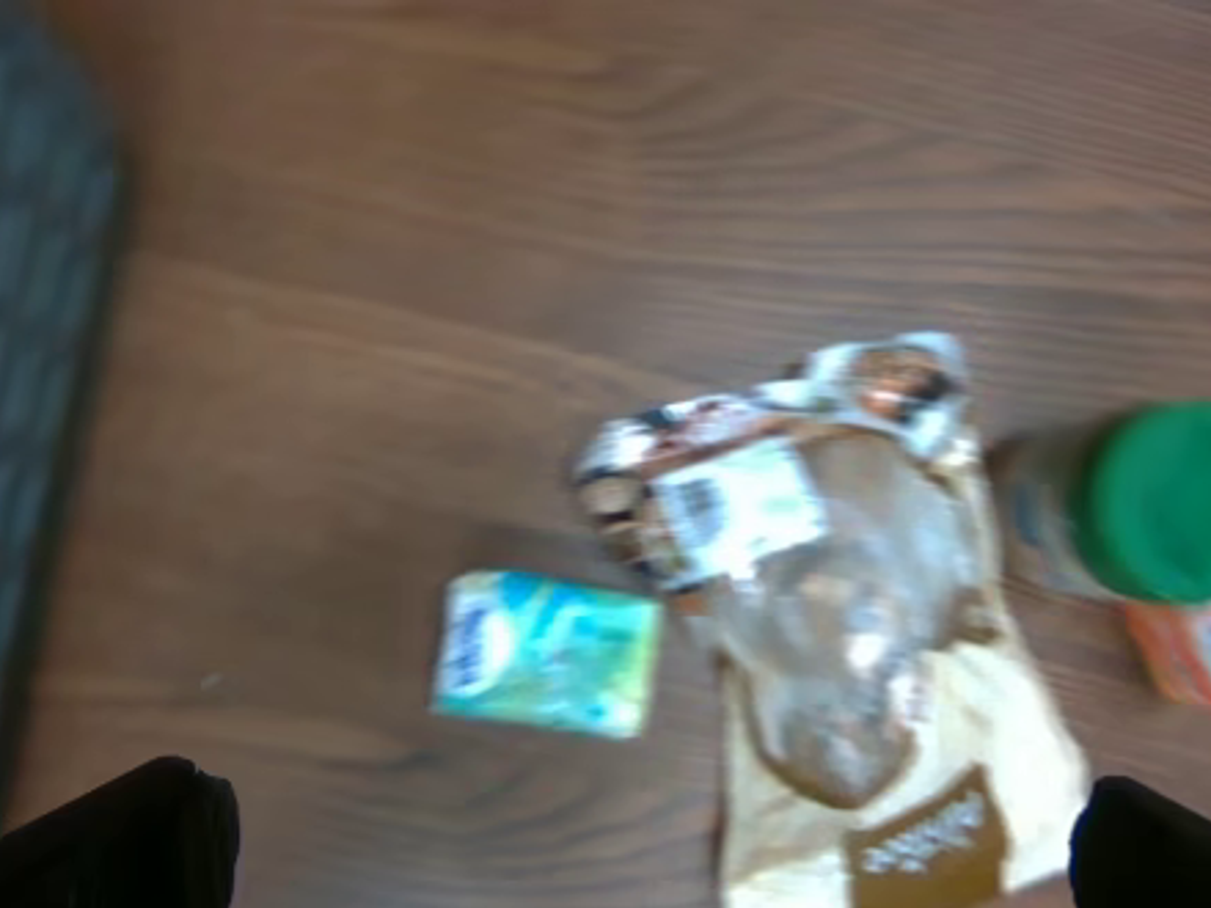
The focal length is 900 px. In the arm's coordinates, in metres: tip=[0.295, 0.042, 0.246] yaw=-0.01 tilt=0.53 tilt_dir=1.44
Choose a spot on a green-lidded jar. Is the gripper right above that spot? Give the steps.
Green-lidded jar: at (1146, 499)
Going straight down, the gripper lands at: (594, 633)
Error right in the picture ≈ 0.171 m
Error up in the picture ≈ 0.047 m
Picture right, in the arm's axes = (cos(yaw), sin(yaw)) = (cos(-0.01), sin(-0.01)) = (1.000, -0.010)
Picture up, in the arm's axes = (-sin(yaw), cos(yaw)) = (0.010, 1.000)
Move = error right · picture right + error up · picture up = 0.171 · (1.000, -0.010) + 0.047 · (0.010, 1.000) = (0.171, 0.045) m
Target = tip + move = (0.295, 0.042) + (0.171, 0.045) = (0.466, 0.087) m
Length of the move = √(0.171² + 0.045²) = 0.177 m
Lined up (within 0.02 m)? 0.177 ≥ 0.02, so no
